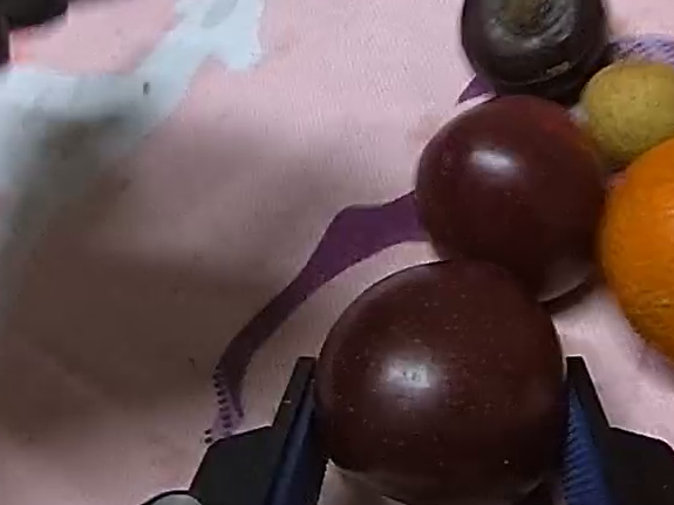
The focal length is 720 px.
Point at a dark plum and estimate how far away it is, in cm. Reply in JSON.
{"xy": [440, 389], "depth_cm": 10.1}
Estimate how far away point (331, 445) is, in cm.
10.8
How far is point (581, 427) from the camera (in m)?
0.102
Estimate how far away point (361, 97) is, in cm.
19.4
